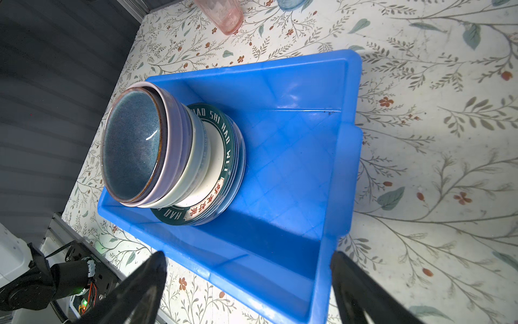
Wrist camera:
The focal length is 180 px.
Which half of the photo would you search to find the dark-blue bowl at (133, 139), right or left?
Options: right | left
left
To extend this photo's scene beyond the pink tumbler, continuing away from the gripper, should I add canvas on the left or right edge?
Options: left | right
left
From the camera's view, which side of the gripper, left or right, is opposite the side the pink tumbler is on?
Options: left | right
right
